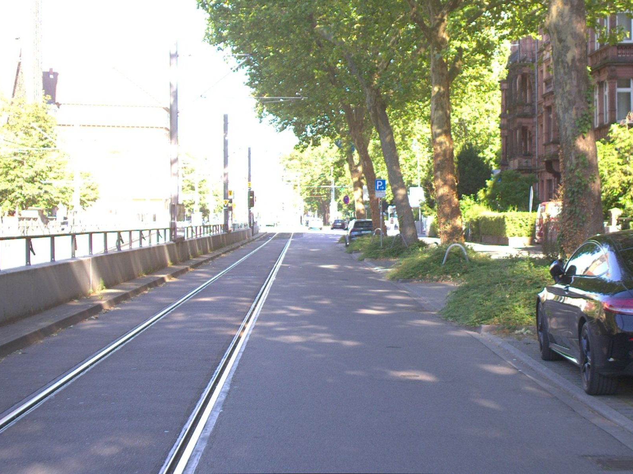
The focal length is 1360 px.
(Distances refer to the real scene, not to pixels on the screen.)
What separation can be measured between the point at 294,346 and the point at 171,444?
22.8 feet

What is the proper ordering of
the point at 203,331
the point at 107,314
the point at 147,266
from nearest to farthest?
the point at 203,331, the point at 107,314, the point at 147,266

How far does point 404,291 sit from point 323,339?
38.5 feet

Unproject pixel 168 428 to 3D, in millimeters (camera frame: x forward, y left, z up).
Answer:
(9798, 1070, -1379)

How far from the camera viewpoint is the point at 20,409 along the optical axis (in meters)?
10.9

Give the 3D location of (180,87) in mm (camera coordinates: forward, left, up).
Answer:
(42429, 4237, 4644)

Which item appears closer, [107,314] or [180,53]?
[107,314]

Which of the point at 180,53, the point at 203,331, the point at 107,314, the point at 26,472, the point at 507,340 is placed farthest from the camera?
the point at 180,53

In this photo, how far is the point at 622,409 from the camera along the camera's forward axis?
11.2 m

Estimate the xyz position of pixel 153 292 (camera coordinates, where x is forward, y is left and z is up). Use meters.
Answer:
(27.57, 3.32, -1.13)

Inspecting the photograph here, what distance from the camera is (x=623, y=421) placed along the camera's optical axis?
10464 millimetres

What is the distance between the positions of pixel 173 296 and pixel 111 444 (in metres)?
17.0

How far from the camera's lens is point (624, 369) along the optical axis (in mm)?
10899

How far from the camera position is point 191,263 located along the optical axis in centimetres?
4096

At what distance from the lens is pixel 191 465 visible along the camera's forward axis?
8380mm

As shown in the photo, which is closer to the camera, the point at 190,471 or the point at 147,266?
the point at 190,471

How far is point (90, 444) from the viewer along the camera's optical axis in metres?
9.03

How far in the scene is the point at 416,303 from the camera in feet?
82.4

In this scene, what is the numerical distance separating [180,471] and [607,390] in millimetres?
4577

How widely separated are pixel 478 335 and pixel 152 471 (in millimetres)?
9979

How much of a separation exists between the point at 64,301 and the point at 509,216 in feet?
154

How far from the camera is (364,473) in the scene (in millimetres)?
8315

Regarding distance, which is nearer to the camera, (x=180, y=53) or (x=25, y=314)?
(x=25, y=314)
